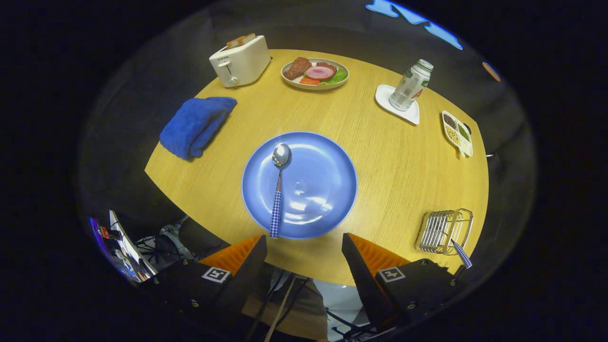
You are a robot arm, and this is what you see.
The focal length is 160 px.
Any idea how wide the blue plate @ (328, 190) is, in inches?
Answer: Looks like 8.3 in.
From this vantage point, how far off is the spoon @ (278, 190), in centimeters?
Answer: About 27.9 cm from the camera.
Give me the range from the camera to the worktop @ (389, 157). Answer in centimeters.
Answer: The worktop @ (389, 157) sits about 30.5 cm away.
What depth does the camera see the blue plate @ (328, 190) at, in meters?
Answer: I'd estimate 0.284 m.
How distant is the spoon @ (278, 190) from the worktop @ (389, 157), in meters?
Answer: That's roughly 0.246 m.
